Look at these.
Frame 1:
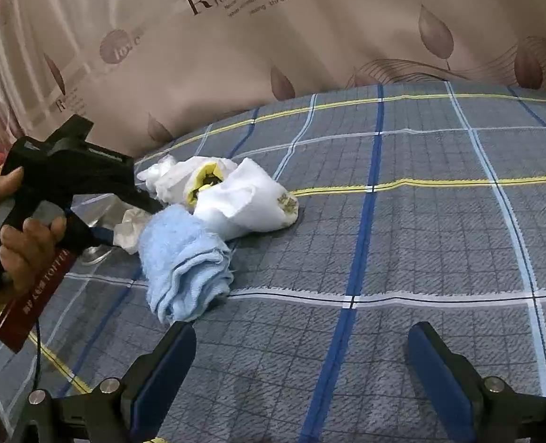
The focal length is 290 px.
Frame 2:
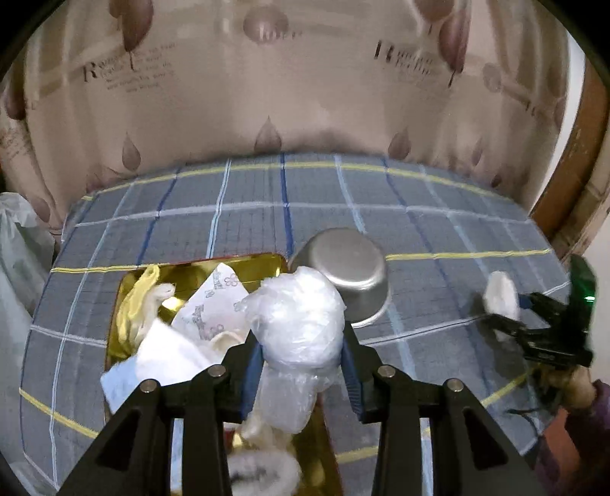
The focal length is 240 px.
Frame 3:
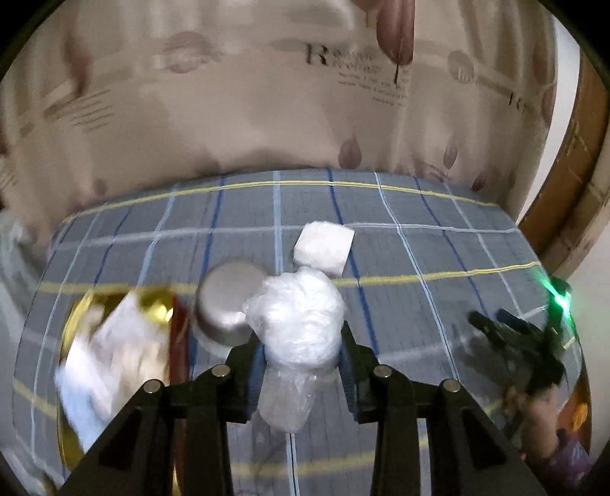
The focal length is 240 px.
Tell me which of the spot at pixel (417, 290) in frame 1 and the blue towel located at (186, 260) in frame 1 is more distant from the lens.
the blue towel located at (186, 260) in frame 1
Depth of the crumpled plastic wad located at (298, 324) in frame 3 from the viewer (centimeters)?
approximately 10.0 cm
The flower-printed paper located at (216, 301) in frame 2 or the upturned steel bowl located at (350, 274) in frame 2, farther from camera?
the upturned steel bowl
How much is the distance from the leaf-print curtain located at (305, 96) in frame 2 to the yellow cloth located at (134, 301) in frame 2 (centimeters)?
approximately 38.8 cm
